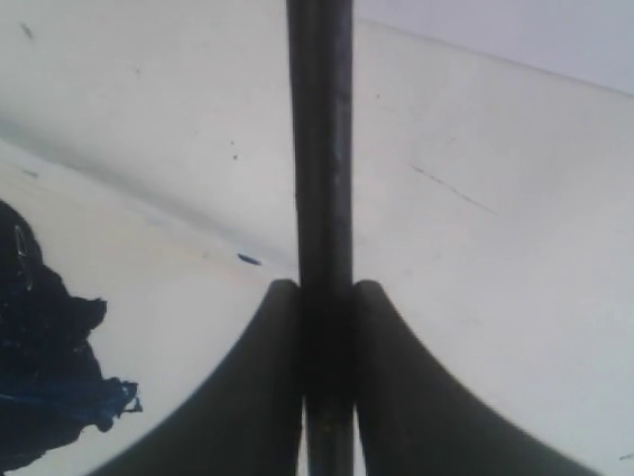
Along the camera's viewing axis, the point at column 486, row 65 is 142 millimetres out.
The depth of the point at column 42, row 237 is 157 millimetres.
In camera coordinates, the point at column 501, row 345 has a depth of 184 millimetres.
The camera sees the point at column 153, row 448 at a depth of 66 millimetres.
